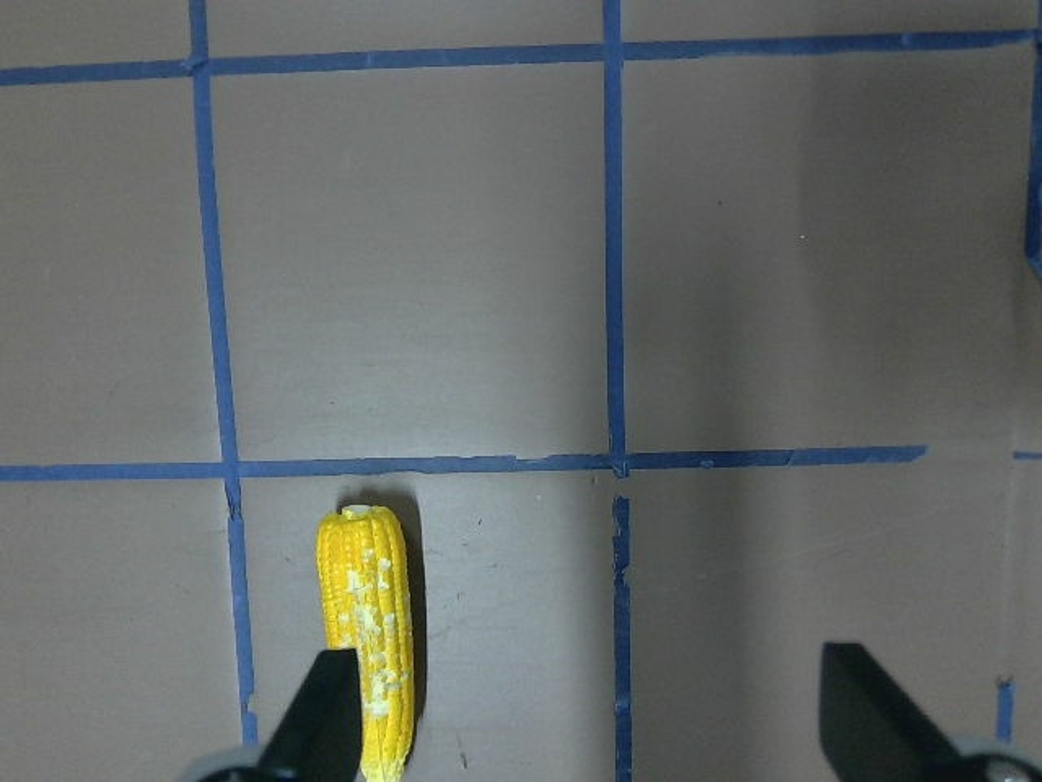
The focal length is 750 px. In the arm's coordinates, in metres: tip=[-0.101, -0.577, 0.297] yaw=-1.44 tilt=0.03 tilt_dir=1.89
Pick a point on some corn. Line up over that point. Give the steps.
Corn: at (360, 553)
Going straight down, the gripper lands at: (560, 434)
Offset right in the image ≈ -0.111 m
Offset up in the image ≈ -0.059 m
Image right, in the arm's axes = (cos(yaw), sin(yaw)) = (cos(-1.44), sin(-1.44)) = (0.130, -0.991)
Image up, in the arm's axes = (-sin(yaw), cos(yaw)) = (0.991, 0.130)
Move = offset right × image right + offset up × image up = -0.111 × (0.130, -0.991) + (-0.059) × (0.991, 0.130) = (-0.073, 0.102) m
Target = tip + move = (-0.101, -0.577) + (-0.073, 0.102) = (-0.174, -0.475) m
Distance to move = √((-0.073)² + 0.102²) = 0.125 m
Lined up already (within 0.02 m)? 0.125 ≥ 0.02, so no
